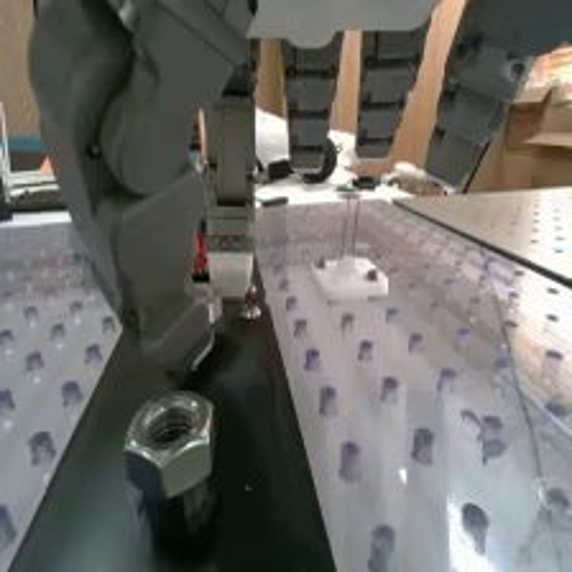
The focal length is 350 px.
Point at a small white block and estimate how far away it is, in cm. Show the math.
Position in the image: (348, 279)
Opposite edges: (315, 278), (386, 278)
Apparent size = 386 − 315 = 71 px
Physical size ≈ 4.1 cm
Depth = focal length × physical size ÷ apparent size = 350 × 4.1 ÷ 71 = 20.2 cm
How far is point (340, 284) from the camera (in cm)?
19.9
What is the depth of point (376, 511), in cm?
9.1
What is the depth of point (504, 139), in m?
2.82
